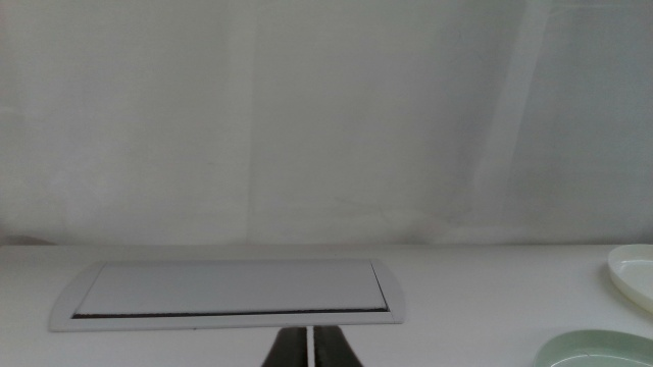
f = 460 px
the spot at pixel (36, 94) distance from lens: 0.492 meters
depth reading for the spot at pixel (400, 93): 0.529 meters
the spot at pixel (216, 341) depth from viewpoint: 0.410 meters
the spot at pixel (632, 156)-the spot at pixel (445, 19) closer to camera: the spot at pixel (445, 19)
